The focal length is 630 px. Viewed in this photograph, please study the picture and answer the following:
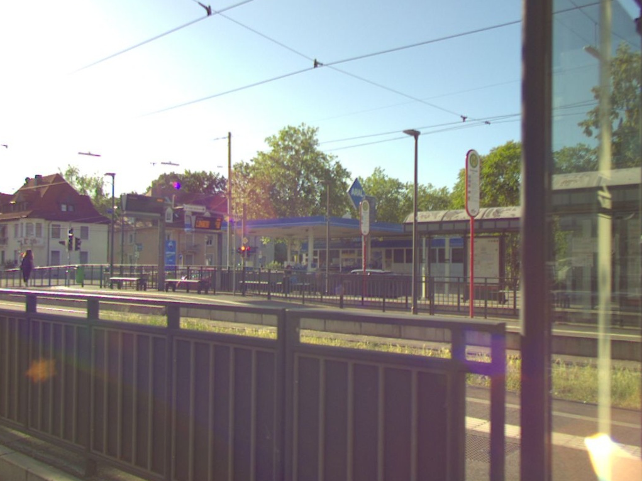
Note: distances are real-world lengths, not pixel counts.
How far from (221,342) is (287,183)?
5777 cm

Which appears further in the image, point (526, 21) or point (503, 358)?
point (503, 358)

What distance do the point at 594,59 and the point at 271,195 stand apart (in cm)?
6741

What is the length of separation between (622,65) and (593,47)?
0.16m

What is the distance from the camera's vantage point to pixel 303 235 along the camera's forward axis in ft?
189

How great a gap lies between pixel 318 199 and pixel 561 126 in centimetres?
6967

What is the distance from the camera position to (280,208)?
227 ft

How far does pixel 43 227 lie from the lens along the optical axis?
76.8 m

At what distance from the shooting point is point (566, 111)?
1.89 metres

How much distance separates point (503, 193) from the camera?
39765 mm

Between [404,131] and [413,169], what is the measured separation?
0.97 meters

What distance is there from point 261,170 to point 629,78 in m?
74.0

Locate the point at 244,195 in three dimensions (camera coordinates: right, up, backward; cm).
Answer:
(-836, 477, -6817)

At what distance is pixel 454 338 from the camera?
12320mm

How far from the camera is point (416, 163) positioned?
16309mm

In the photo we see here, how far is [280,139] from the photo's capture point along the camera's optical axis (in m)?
72.7

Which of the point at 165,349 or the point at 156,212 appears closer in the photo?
the point at 165,349

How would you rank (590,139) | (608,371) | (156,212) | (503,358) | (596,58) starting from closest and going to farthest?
1. (596,58)
2. (608,371)
3. (503,358)
4. (156,212)
5. (590,139)

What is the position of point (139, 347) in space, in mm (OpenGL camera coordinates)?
(-3360, -1924, -11397)

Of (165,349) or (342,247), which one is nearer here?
(165,349)

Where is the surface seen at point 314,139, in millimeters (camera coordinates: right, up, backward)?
(-782, 11645, -74596)

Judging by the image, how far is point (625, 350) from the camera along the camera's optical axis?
10.4 metres

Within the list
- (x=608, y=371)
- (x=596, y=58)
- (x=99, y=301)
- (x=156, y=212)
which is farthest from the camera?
(x=156, y=212)
